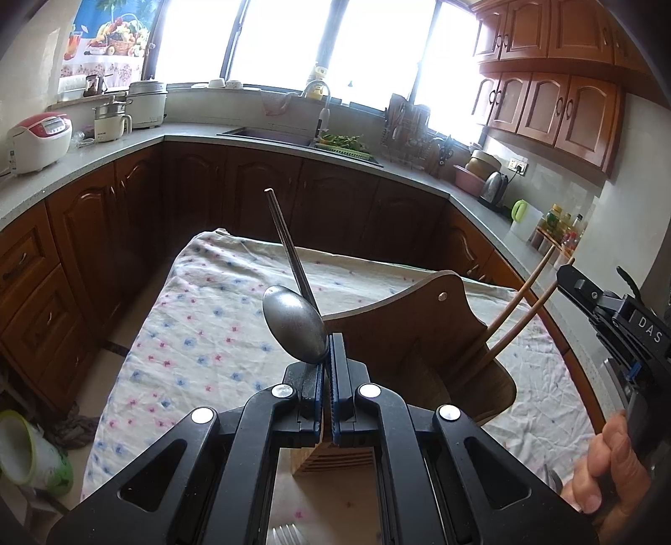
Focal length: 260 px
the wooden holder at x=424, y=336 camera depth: 160 mm.
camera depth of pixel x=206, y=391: 221 mm.
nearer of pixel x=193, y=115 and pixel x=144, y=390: Pixel x=144, y=390.
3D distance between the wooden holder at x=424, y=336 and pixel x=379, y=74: 1868 mm.
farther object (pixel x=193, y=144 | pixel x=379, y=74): Pixel x=379, y=74.
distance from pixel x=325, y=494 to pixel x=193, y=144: 1279 mm.
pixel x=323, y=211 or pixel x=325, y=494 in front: Pixel x=325, y=494.
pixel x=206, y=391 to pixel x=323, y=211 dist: 1066 mm.
